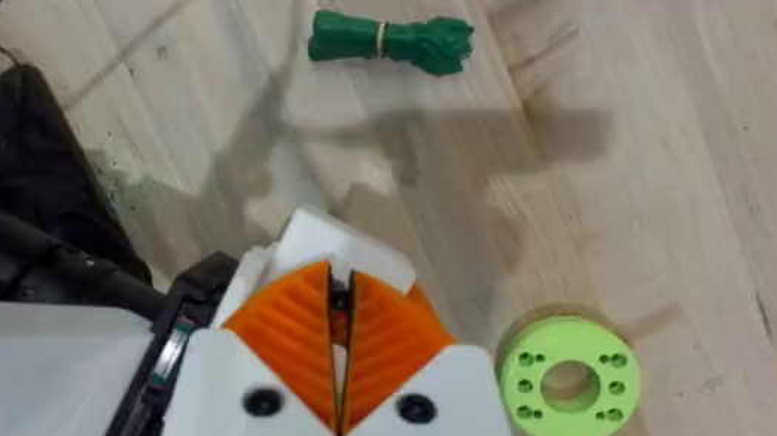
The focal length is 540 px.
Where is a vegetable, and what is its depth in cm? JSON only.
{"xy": [387, 37], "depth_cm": 32.0}
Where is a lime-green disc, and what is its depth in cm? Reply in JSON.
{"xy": [569, 378], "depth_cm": 36.4}
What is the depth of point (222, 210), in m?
0.381
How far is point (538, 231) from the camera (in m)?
0.352
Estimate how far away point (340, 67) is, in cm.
34.9
